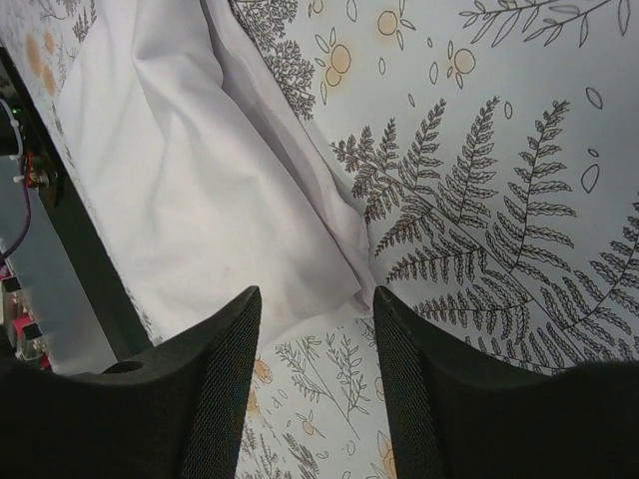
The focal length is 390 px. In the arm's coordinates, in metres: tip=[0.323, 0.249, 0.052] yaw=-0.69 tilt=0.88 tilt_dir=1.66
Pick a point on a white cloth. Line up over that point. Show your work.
White cloth: pixel (203, 217)
Spot straight below the gripper: (349, 278)
Error right in the picture ≈ -0.086 m
Error up in the picture ≈ 0.016 m
Picture right, in the arm's axes = (cos(yaw), sin(yaw)) = (cos(-0.69), sin(-0.69)) = (0.771, -0.637)
Picture up, in the arm's axes = (-sin(yaw), cos(yaw)) = (0.637, 0.771)
Move = error right * picture right + error up * picture up = -0.086 * (0.771, -0.637) + 0.016 * (0.637, 0.771) = (-0.056, 0.067) m
Goal = tip + move = (0.323, 0.249) + (-0.056, 0.067) = (0.267, 0.316) m
Distance to move = sqrt((-0.056)^2 + 0.067^2) = 0.087 m
Lined up before the move (within 0.02 m)? 0.087 >= 0.02, so no
